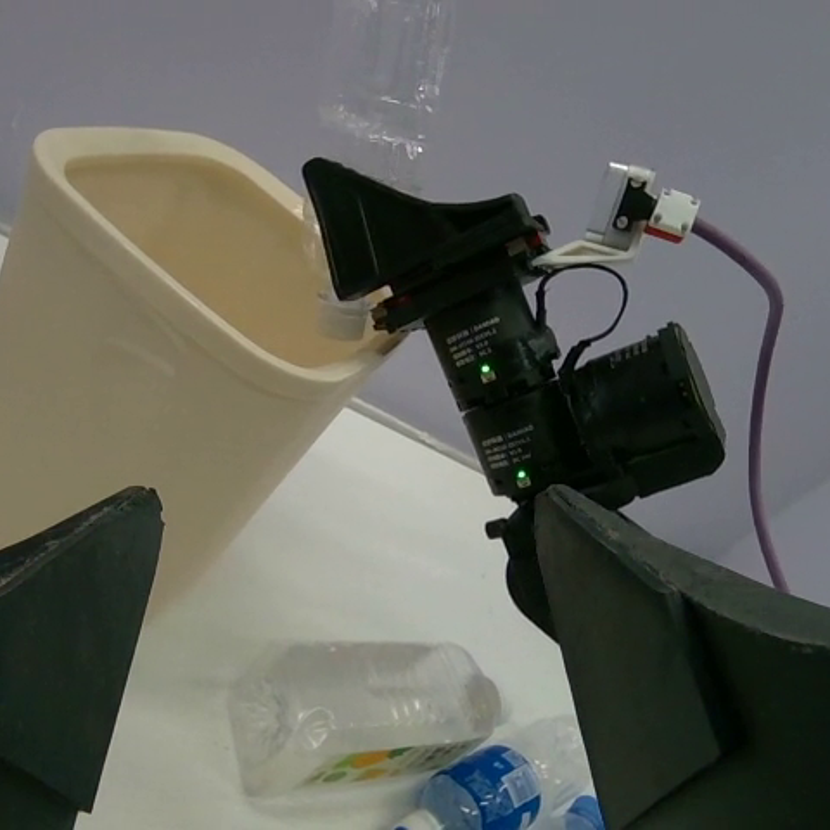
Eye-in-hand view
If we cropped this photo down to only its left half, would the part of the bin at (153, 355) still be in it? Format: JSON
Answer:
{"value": "yes"}
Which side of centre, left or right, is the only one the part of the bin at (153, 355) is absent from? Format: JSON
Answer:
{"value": "right"}
